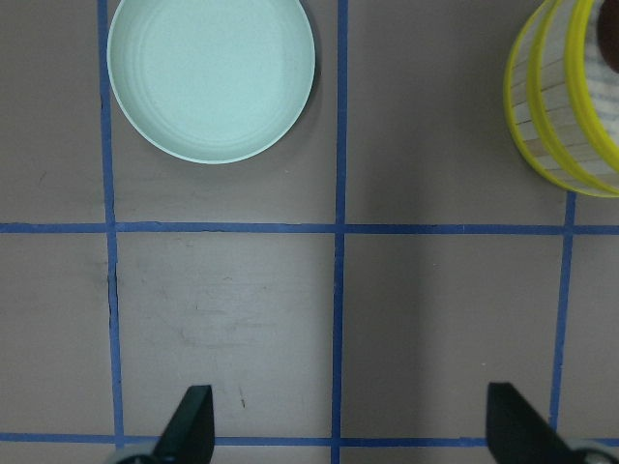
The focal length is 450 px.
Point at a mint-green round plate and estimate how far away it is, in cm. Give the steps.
Location: (211, 76)
Opposite edges: (111, 81), (311, 81)
Span in the image = 311 − 111 = 200 px
Physical span ≈ 19.4 cm
Distance = focal length × physical span ÷ span in the image = 450 × 19.4 ÷ 200 = 43.6 cm
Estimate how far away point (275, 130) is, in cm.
44.6
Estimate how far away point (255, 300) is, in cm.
47.9
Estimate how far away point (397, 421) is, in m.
0.49
